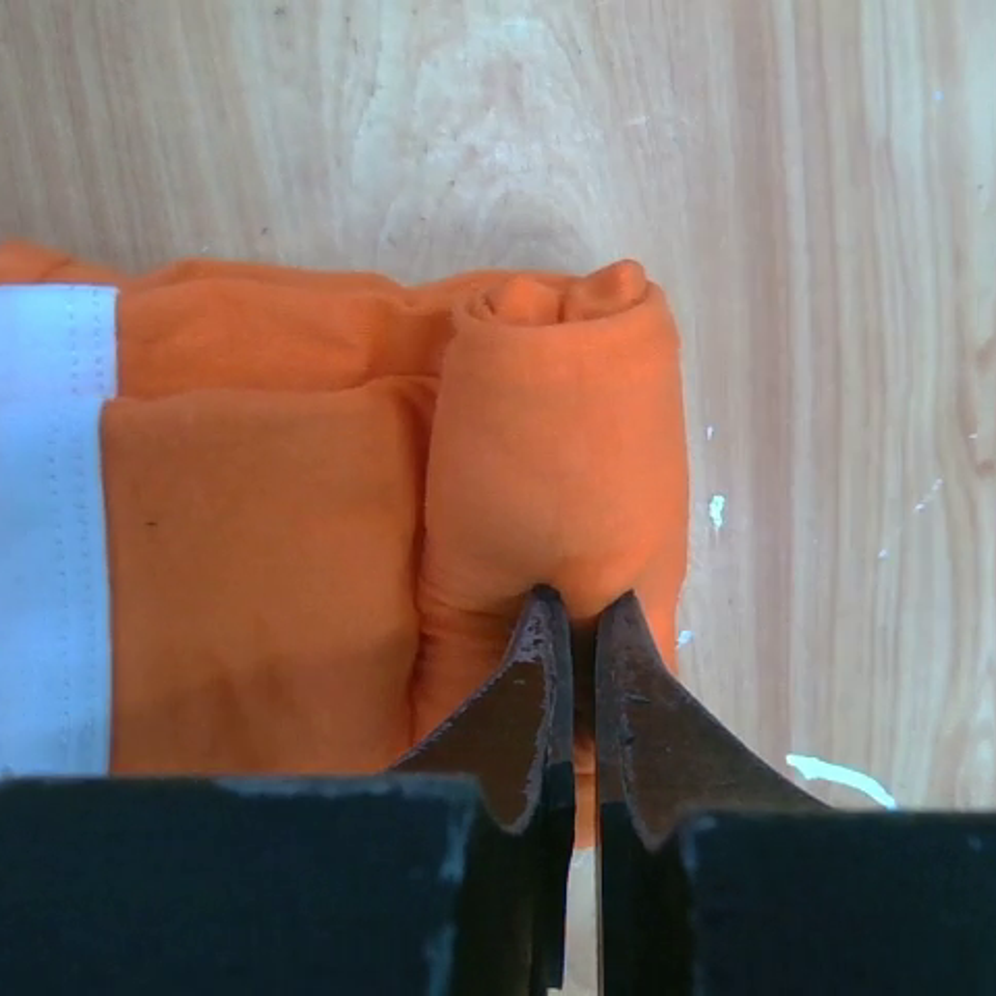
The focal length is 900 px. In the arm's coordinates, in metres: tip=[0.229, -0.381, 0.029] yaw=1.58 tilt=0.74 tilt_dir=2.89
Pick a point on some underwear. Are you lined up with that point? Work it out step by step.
Underwear: pixel (154, 519)
Where the gripper would land if lowered straight down: (560, 578)
Offset right in the image ~ -0.063 m
Offset up in the image ~ 0.020 m
Image right, in the arm's axes = (cos(yaw), sin(yaw)) = (cos(1.58), sin(1.58)) = (-0.009, 1.000)
Image up, in the arm's axes = (-sin(yaw), cos(yaw)) = (-1.000, -0.009)
Move = offset right * image right + offset up * image up = -0.063 * (-0.009, 1.000) + 0.020 * (-1.000, -0.009) = (-0.019, -0.063) m
New position = tip + move = (0.229, -0.381) + (-0.019, -0.063) = (0.210, -0.444) m
Distance to move = sqrt((-0.019)**2 + (-0.063)**2) = 0.066 m
Lined up (within 0.02 m)? 0.066 >= 0.02, so no
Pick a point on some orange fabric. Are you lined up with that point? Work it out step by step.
Orange fabric: pixel (393, 451)
Where the gripper would land if lowered straight down: (560, 578)
Offset right in the image ~ -0.031 m
Offset up in the image ~ 0.027 m
Image right, in the arm's axes = (cos(yaw), sin(yaw)) = (cos(1.58), sin(1.58)) = (-0.009, 1.000)
Image up, in the arm's axes = (-sin(yaw), cos(yaw)) = (-1.000, -0.009)
Move = offset right * image right + offset up * image up = -0.031 * (-0.009, 1.000) + 0.027 * (-1.000, -0.009) = (-0.027, -0.031) m
New position = tip + move = (0.229, -0.381) + (-0.027, -0.031) = (0.202, -0.412) m
Distance to move = sqrt((-0.027)**2 + (-0.031)**2) = 0.041 m
Lined up (within 0.02 m)? 0.041 >= 0.02, so no
